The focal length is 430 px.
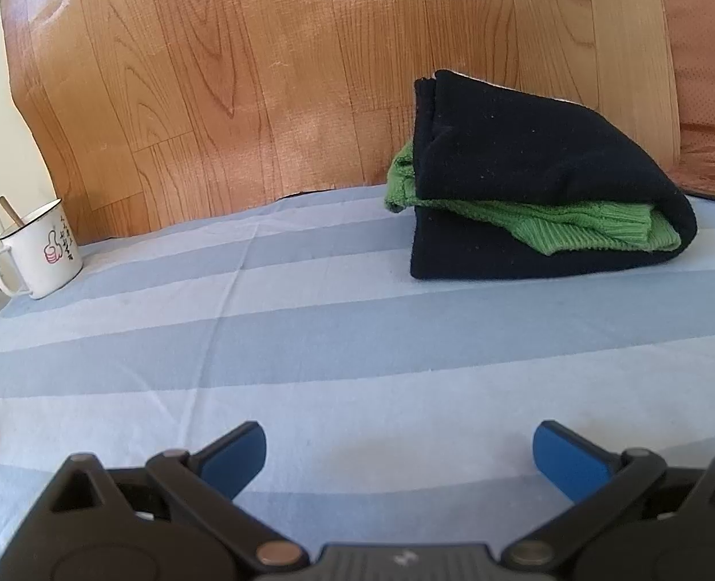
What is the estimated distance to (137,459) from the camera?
17.7 centimetres

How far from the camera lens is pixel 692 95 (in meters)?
0.344

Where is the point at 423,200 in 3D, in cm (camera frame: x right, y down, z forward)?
(4.0, -5.5, 25.4)

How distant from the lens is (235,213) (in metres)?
0.450

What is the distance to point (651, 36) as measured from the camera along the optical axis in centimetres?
32.4

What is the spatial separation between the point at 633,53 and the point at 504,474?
0.461m

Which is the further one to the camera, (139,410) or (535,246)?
(535,246)

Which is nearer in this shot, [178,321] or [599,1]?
[178,321]

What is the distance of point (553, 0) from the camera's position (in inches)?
13.11

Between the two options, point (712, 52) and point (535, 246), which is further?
point (712, 52)

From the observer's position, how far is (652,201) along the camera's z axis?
0.684 ft

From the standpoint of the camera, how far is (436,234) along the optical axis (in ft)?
0.799

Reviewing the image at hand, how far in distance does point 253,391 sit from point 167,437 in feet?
0.168

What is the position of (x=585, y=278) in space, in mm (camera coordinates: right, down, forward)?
(134, -9, 225)

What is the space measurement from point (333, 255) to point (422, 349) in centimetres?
12.8

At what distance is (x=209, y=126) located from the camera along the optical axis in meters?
0.429

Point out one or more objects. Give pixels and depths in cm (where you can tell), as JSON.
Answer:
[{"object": "white enamel mug", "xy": [39, 253]}, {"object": "wooden board", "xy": [309, 59], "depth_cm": 39.0}, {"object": "folded black garment", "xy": [532, 161], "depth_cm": 23.3}]

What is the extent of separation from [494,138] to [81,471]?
0.273 meters
